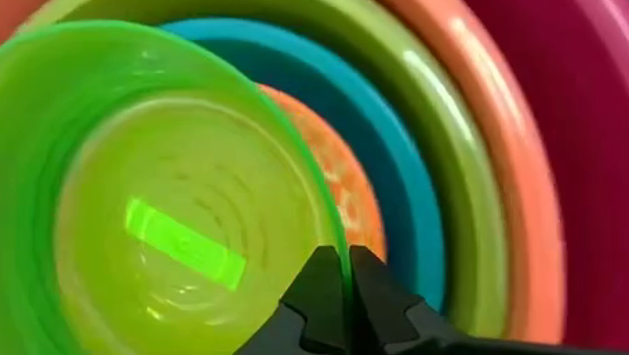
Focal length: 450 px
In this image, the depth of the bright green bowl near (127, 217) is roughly 14.1 cm.
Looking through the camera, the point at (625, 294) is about 10.9 cm away.
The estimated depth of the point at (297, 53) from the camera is 14.0 cm.
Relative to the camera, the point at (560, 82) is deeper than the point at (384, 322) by 5.0 cm.
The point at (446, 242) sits 13.0 cm from the camera.
